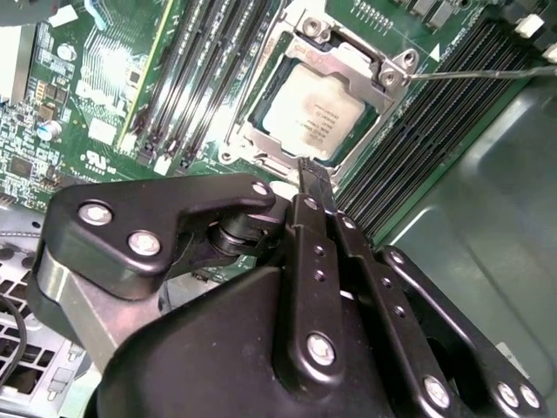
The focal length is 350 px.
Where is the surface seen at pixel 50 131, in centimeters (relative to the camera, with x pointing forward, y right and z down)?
(18.1, -12.1, -4.0)

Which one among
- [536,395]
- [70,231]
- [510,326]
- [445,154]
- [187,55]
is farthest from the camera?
[445,154]

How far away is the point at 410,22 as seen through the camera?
0.162 meters

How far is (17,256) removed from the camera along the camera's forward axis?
10.03 inches

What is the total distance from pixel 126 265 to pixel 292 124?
0.435 ft

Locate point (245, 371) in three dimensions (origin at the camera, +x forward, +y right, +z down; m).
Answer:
(0.060, -0.006, 0.029)

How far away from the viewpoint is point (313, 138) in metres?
0.185

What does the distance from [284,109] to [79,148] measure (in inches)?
4.69

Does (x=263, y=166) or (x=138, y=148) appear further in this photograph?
(x=263, y=166)

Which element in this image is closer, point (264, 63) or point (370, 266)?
point (370, 266)

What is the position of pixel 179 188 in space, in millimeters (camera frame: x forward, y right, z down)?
(94, -27, -5)

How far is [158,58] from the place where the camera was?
0.152 m

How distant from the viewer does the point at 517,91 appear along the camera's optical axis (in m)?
0.181

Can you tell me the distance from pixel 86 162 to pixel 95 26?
7.5cm

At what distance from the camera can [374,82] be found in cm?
17.5

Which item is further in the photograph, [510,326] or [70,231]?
[510,326]

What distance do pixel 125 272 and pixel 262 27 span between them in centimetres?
13.8

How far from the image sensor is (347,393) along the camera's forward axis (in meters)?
0.066

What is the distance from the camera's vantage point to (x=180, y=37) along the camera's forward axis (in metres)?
0.162

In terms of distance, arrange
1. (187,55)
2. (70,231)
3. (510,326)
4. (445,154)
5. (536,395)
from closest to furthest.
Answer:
(70,231), (536,395), (510,326), (187,55), (445,154)

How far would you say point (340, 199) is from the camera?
0.701ft

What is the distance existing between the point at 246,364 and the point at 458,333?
0.222ft

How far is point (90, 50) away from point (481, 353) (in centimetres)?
20.1
